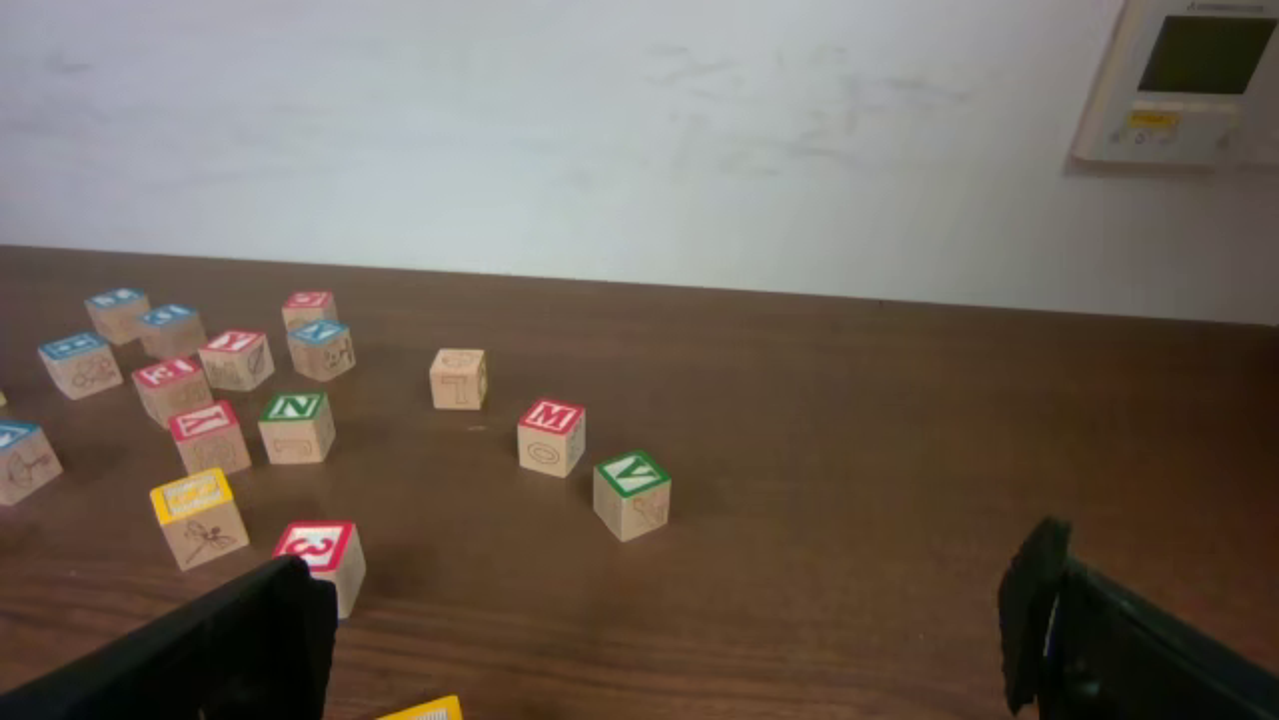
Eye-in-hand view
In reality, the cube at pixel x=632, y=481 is 4 cm wide.
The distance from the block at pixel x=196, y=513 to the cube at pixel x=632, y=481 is 21 cm.
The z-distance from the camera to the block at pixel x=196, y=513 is 30 cm.
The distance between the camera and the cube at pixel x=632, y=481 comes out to 33 cm.
